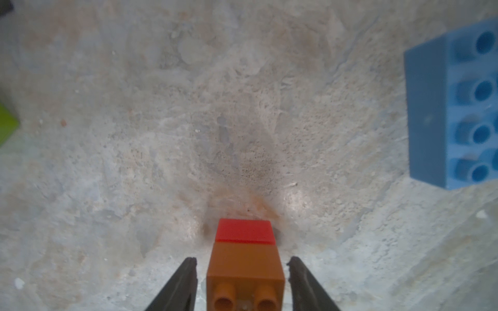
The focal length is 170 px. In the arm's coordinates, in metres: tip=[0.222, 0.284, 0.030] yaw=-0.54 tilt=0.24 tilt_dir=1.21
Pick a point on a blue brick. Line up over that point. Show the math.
Blue brick: at (440, 58)
Spot straight below the gripper: (242, 263)
Gap right in the image ≈ 0.083 m
Gap up in the image ≈ 0.095 m
Image right, in the arm's axes = (cos(yaw), sin(yaw)) = (cos(-0.54), sin(-0.54)) = (0.858, -0.514)
Image up, in the arm's axes = (-sin(yaw), cos(yaw)) = (0.514, 0.858)
Move = gap right × image right + gap up × image up = 0.083 × (0.858, -0.514) + 0.095 × (0.514, 0.858) = (0.120, 0.039) m
Goal = tip + move = (0.222, 0.284) + (0.120, 0.039) = (0.342, 0.323) m
Distance to move = √(0.120² + 0.039²) = 0.126 m
Lined up already (within 0.02 m)? 0.126 ≥ 0.02, so no
